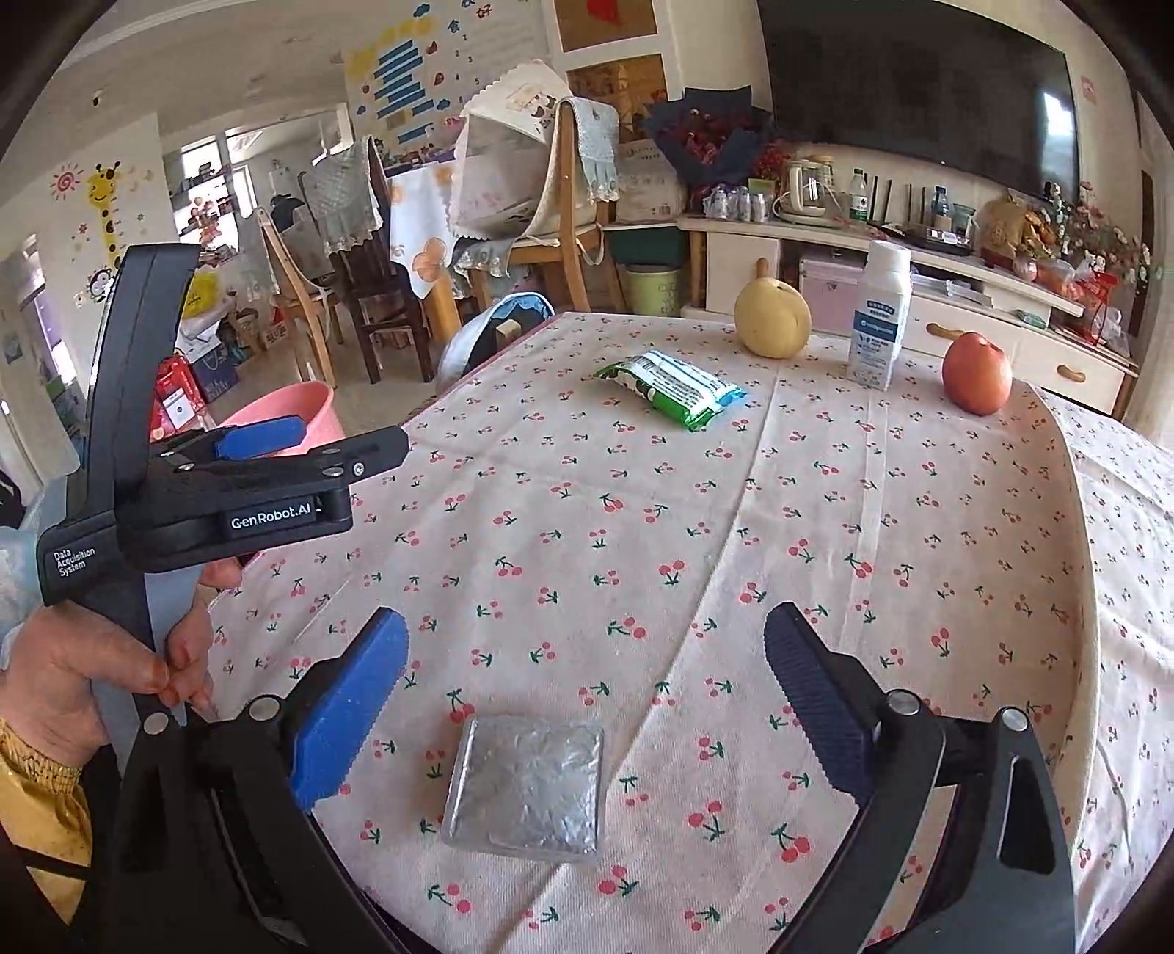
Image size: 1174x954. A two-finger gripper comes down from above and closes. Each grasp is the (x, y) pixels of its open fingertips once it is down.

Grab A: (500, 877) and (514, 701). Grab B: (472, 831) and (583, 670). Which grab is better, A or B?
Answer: A

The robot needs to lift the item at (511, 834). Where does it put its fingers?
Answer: [[431, 777], [633, 773]]

